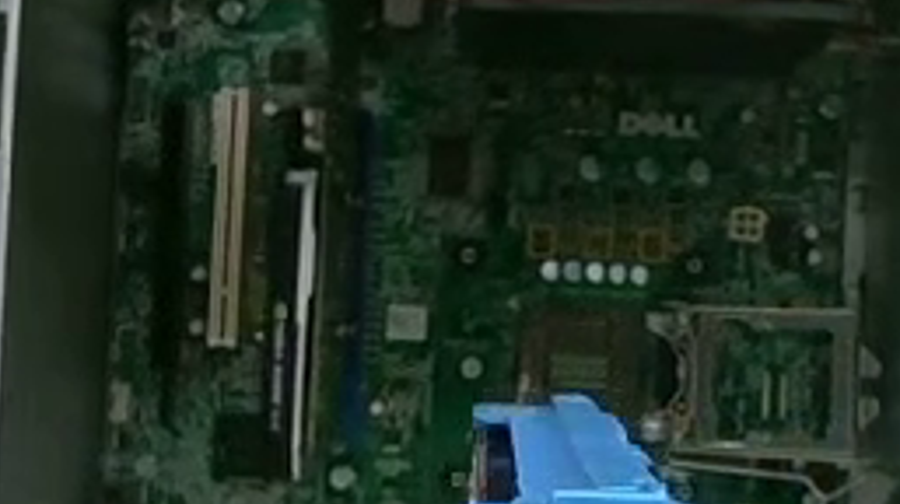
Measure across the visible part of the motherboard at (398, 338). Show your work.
Real size ≈ 24.6 cm
Edges: (116, 320), (867, 368)
Size in pixels = sqrt((867 - 116)^2 + (368 - 320)^2) = 753 px
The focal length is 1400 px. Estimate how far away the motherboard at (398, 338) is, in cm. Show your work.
Distance from the camera = focal length * real size / size in pixels = 1400 * 24.6 / 753 = 45.7 cm
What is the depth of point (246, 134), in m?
0.455
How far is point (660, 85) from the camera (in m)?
0.463
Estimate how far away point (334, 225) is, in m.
0.410
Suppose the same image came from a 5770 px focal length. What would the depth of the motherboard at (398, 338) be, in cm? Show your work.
Distance from the camera = focal length * real size / size in pixels = 5770 * 24.6 / 753 = 188.5 cm
